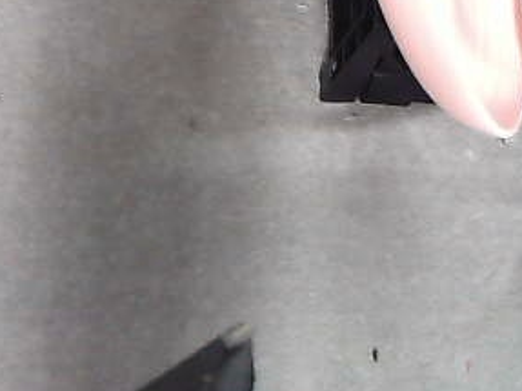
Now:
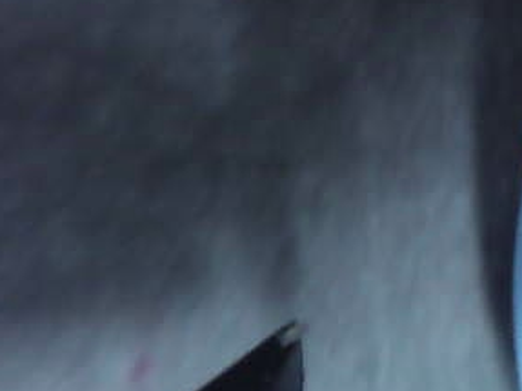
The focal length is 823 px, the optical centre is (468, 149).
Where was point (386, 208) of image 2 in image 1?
out of view
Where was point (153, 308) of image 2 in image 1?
[473, 341]
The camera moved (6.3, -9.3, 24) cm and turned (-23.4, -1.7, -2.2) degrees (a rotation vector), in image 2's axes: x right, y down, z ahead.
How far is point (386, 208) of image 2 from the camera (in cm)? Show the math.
Match in image 1: out of view, so can't triangulate
Estimated depth ~ 14.6 cm
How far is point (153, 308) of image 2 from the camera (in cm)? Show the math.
Match in image 1: (473, 341)
Lens distortion: small
Without the rotation = (473, 341) rotated by (23.4, 1.7, 2.2) degrees = (497, 1)
Shift in x = 497 - 153 = 344 px
Pixels from centre = 497 - 468 = 29 px
Depth = (focal length * move right - pixels from centre * move ahead) / shift = (823 * 6.3 - 29 * 24) / 344 = (5184.9 - 696) / 344 = 4488.9 / 344 = 13.0 cm
